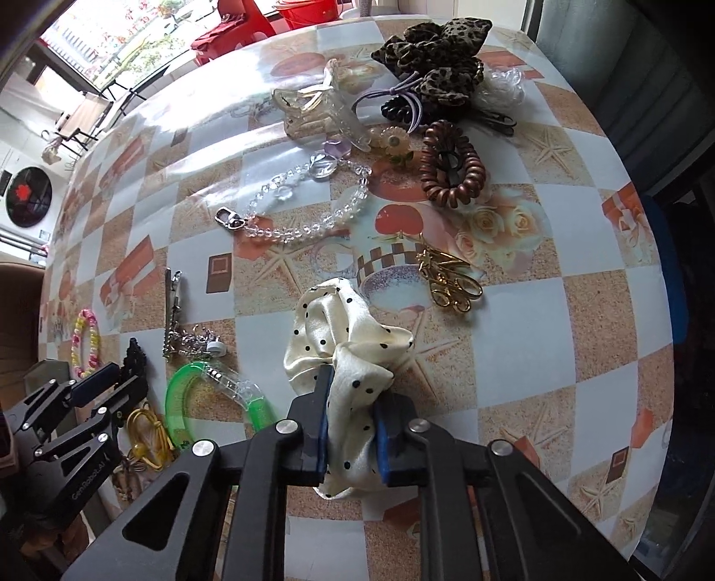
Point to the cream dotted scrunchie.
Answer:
(344, 340)

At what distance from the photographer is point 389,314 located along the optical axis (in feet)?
0.465

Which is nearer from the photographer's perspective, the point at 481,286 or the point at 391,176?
the point at 481,286

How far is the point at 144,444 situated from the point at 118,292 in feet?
0.442

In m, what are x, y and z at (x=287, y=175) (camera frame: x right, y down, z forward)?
(-0.042, -0.087, 0.167)

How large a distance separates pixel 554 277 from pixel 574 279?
0.66 inches

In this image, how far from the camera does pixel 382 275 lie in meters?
0.146

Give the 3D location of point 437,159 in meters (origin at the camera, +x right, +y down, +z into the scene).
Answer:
(0.051, -0.085, 0.139)

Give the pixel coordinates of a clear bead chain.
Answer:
(304, 210)

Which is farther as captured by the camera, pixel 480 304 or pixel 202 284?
pixel 202 284

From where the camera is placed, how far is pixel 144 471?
0.498 feet

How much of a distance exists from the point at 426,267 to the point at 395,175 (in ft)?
0.209

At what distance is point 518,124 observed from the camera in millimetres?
146

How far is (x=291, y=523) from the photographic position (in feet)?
0.425

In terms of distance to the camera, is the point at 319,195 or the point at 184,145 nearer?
the point at 319,195

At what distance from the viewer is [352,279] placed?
14.8 centimetres

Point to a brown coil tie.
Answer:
[452, 166]

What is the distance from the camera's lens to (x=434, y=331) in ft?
0.448

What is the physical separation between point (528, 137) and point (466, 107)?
0.174ft

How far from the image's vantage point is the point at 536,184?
5.43 inches
